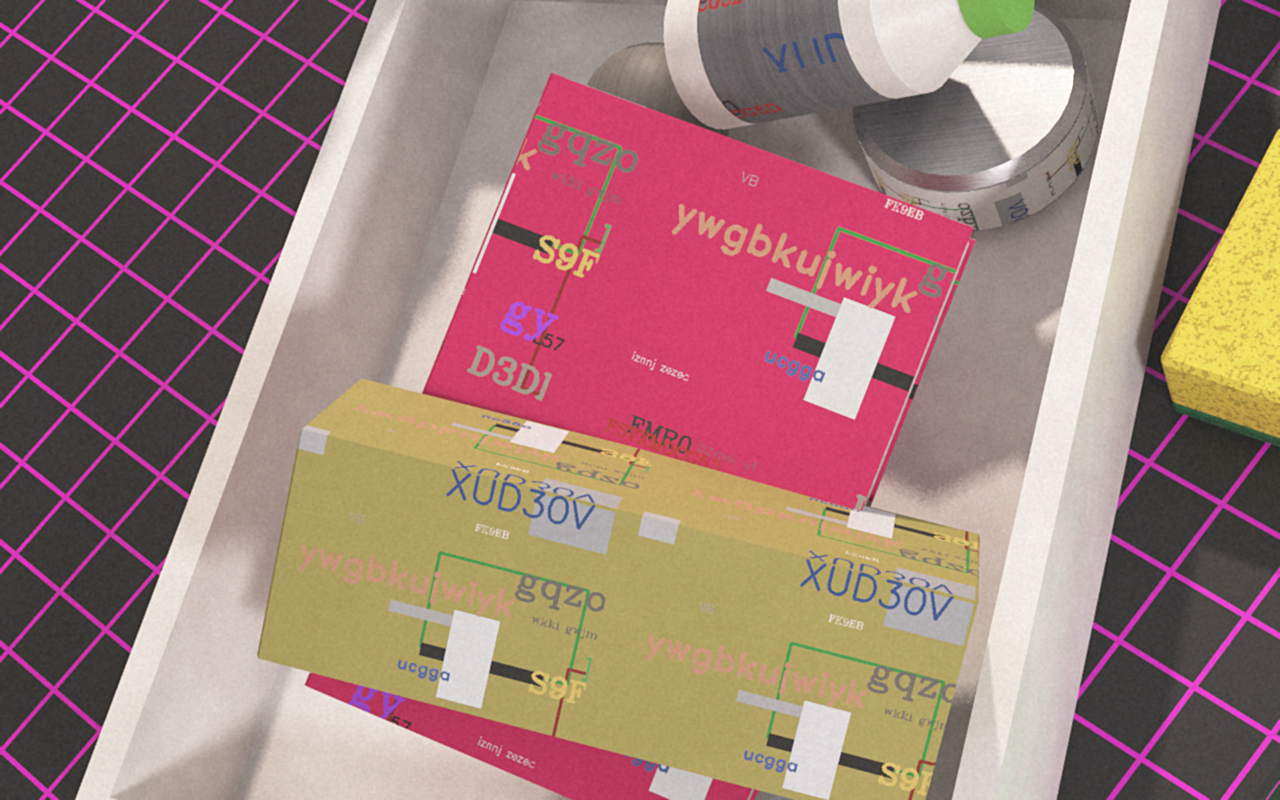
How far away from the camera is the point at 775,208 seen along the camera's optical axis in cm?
78.1

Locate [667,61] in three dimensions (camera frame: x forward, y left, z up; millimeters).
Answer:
(887, -10, 122)

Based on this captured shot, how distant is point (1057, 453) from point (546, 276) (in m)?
0.17

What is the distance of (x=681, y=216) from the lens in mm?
786

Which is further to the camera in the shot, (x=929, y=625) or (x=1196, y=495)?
(x=1196, y=495)

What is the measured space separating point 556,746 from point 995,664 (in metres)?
0.14

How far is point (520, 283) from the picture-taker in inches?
31.20

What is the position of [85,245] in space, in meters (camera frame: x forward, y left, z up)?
(1.030, 0.231, 0.064)

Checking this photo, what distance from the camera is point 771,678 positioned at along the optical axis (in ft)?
2.36

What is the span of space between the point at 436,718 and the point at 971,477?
203mm

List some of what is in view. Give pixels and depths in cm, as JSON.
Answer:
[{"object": "can", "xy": [989, 130], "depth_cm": 87.0}]

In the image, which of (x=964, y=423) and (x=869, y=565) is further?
(x=964, y=423)

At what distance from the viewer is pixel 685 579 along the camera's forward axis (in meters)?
0.71

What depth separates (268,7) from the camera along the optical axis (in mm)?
1064

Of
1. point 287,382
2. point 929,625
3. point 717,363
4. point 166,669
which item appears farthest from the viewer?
point 287,382

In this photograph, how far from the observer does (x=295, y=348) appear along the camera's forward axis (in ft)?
2.91

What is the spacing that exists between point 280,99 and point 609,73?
187mm

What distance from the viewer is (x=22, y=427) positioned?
3.259 feet
